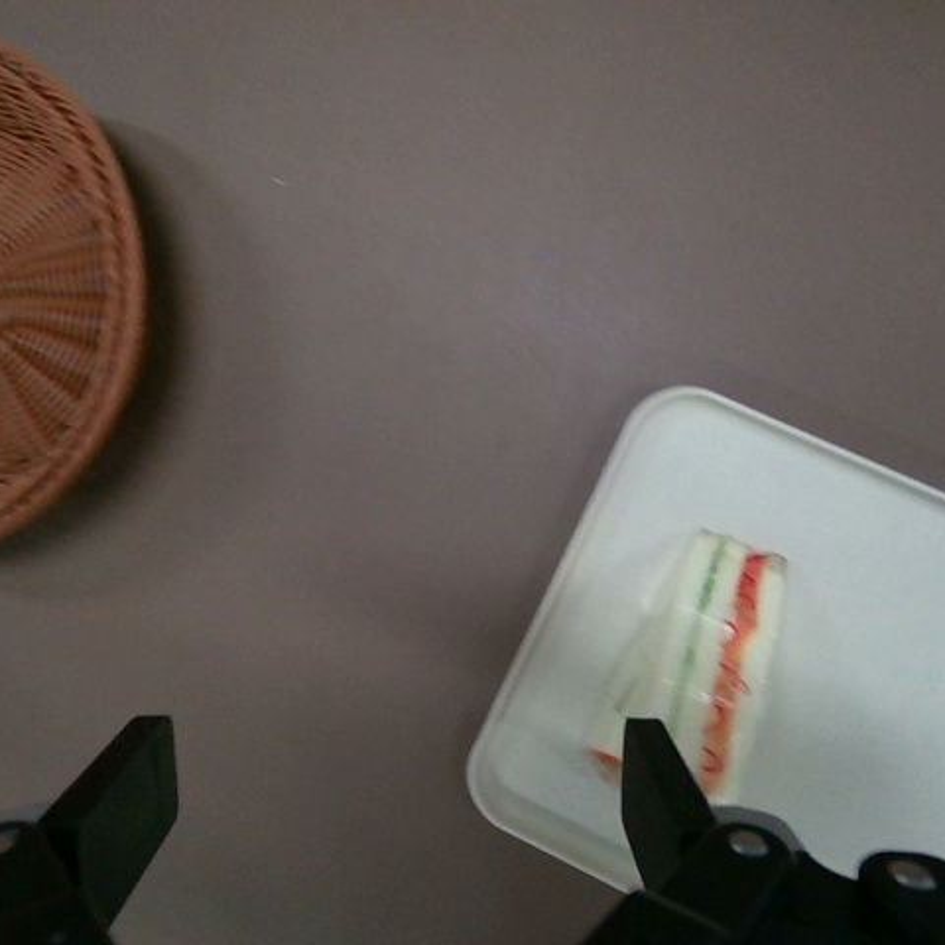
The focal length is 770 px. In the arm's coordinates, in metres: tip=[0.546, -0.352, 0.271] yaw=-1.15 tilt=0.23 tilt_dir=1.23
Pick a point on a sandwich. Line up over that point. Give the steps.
Sandwich: pixel (713, 660)
Going straight down, the gripper lands at: (519, 570)
Error right in the image ≈ 0.096 m
Error up in the image ≈ -0.035 m
Image right, in the arm's axes = (cos(yaw), sin(yaw)) = (cos(-1.15), sin(-1.15)) = (0.408, -0.913)
Image up, in the arm's axes = (-sin(yaw), cos(yaw)) = (0.913, 0.408)
Move = error right × image right + error up × image up = 0.096 × (0.408, -0.913) + (-0.035) × (0.913, 0.408) = (0.007, -0.102) m
Target = tip + move = (0.546, -0.352) + (0.007, -0.102) = (0.553, -0.454) m
Length of the move = √(0.007² + (-0.102)²) = 0.102 m
Lined up to begin with (within 0.02 m)? 0.102 ≥ 0.02, so no
